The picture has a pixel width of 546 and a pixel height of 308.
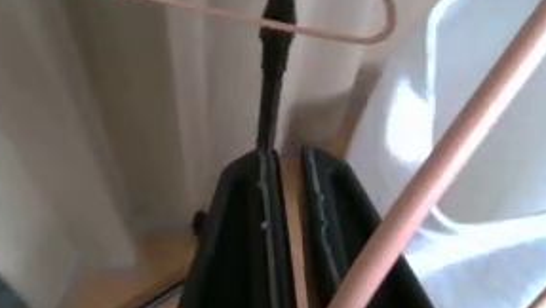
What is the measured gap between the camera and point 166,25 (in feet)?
2.668

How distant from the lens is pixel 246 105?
1032 millimetres

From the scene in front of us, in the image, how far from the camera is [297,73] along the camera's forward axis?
3.554ft

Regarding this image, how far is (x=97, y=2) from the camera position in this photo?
0.733 metres

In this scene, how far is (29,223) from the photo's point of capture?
0.985 meters

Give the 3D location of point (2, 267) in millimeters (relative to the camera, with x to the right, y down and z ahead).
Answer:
(-435, 182, 958)

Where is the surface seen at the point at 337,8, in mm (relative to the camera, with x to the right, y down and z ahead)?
(97, -222, 973)

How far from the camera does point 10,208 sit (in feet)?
3.008

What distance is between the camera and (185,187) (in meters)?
1.170

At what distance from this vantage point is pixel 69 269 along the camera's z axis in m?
1.188

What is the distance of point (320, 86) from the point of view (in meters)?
1.113

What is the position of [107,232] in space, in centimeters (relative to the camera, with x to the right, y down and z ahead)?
(-31.3, 14.9, 114.2)
